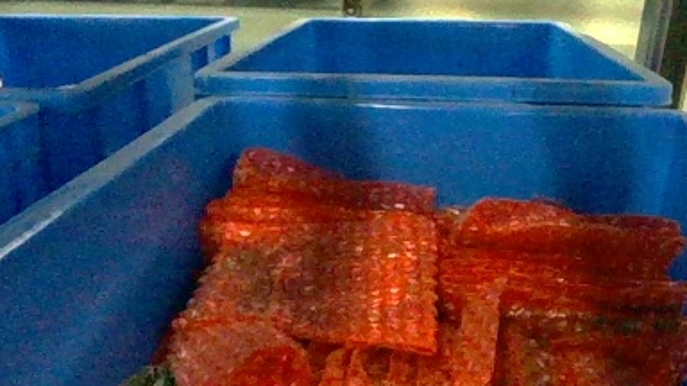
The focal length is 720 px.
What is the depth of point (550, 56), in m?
0.94
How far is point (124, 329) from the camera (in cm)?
36.7
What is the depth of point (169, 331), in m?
0.42
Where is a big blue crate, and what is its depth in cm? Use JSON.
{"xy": [335, 58], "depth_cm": 94.3}
